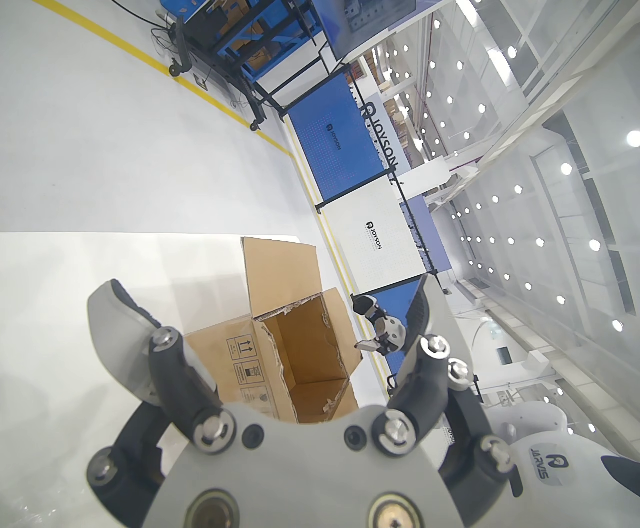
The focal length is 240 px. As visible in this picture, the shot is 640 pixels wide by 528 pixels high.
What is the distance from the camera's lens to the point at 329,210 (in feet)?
11.043

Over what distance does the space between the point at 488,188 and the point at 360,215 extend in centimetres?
462.7

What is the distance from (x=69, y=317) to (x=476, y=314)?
7.344 meters

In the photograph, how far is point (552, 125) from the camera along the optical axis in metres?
3.556

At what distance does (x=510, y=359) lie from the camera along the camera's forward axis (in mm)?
5543

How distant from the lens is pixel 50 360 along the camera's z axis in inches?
9.84

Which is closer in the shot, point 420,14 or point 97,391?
point 97,391

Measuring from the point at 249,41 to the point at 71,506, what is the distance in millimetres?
3086

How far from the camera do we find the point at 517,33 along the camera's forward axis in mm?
3017

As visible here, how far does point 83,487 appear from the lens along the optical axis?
228mm

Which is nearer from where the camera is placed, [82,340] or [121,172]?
[82,340]

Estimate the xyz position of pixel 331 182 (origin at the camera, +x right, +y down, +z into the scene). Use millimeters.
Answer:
(352, -1178, 3295)

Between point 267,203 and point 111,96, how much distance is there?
1291mm

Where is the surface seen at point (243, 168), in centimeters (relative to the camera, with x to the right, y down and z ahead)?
(-54.1, -86.7, 206.3)

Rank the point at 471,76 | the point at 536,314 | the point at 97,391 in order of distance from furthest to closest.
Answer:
1. the point at 536,314
2. the point at 471,76
3. the point at 97,391

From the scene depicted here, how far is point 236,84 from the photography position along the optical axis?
224.8 cm

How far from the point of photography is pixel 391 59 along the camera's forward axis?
17.327 ft

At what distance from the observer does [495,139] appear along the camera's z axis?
4305 mm

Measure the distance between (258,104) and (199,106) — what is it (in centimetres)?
89.5

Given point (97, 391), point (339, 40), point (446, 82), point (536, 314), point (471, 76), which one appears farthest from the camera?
point (536, 314)

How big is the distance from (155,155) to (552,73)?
5033 mm

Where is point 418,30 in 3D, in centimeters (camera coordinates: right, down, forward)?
(215.9, -458.7, 428.0)
